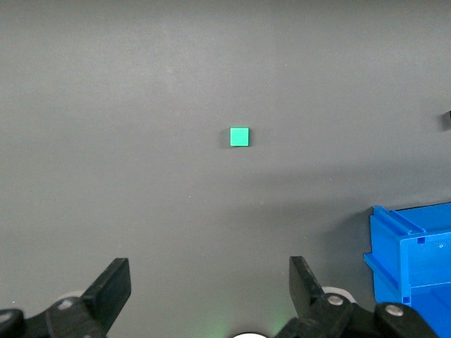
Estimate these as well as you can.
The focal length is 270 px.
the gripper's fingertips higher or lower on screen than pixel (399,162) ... lower
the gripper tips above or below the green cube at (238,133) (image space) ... below
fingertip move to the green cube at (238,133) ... 0.031 meters to the right; 0.105 meters up; 0.395 meters forward
